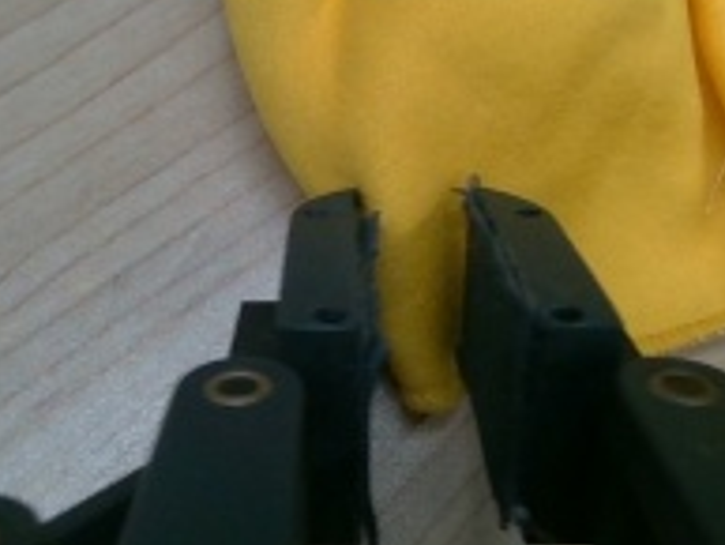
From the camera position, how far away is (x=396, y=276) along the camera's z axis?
0.097 metres

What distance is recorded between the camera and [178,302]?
0.113 meters

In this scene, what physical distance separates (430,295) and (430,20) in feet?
0.107

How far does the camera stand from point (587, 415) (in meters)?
0.077

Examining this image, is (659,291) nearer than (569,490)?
No

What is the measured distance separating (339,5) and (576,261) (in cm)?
4.6

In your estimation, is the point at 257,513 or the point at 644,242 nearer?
the point at 257,513

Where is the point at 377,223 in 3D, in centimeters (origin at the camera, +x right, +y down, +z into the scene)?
(0.2, -0.6, 9.5)

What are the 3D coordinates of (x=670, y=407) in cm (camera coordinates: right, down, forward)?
(2.5, 1.1, 6.9)

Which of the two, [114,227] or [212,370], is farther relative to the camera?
[114,227]

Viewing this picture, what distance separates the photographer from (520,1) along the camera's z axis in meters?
0.104

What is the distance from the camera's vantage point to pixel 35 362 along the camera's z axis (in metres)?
0.109

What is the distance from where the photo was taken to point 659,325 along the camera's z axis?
0.103 m

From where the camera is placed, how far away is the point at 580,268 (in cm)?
8.2

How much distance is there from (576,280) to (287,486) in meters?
0.036

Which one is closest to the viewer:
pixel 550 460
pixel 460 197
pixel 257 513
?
pixel 257 513

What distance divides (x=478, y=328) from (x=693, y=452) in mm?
29

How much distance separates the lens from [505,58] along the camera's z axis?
97 mm

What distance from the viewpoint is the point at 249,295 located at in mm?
115

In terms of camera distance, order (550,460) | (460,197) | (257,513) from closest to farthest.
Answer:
(257,513), (550,460), (460,197)

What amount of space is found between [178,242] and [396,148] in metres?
0.037

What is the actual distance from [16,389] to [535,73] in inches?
3.08

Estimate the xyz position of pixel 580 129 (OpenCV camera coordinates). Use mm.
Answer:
(27, -18, 102)
